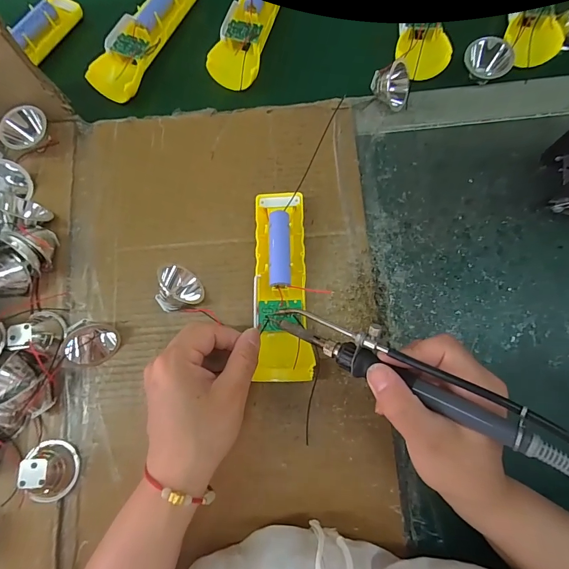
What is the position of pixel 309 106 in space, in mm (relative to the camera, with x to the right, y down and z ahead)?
(24, -167, 348)

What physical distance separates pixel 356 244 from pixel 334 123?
0.12 meters

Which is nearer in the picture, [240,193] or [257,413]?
[257,413]

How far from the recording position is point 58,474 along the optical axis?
28.6 cm

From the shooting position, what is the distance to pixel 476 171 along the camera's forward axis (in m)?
0.33

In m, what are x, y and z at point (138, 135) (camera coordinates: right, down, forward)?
(-0.141, -0.143, 0.355)

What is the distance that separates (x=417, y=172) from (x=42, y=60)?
0.39 m

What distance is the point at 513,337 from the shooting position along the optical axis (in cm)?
30.9

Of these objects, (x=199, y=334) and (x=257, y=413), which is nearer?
(x=199, y=334)

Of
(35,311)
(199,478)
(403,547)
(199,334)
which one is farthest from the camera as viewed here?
(35,311)

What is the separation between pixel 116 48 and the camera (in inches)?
14.07

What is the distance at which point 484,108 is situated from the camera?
329mm

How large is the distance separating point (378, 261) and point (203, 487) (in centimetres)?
22.2

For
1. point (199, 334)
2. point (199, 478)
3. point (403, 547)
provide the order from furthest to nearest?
point (403, 547) → point (199, 334) → point (199, 478)

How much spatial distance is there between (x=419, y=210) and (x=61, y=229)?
32.5 cm

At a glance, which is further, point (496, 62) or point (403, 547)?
point (496, 62)

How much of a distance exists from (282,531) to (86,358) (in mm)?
198

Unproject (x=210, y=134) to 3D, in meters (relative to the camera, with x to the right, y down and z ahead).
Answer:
(-0.070, -0.142, 0.350)

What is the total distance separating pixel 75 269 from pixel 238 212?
0.15 m

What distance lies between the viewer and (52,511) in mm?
283

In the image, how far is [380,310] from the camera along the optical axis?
321 mm

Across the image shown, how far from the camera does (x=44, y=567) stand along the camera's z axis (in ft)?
0.90

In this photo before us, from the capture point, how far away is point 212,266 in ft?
1.10
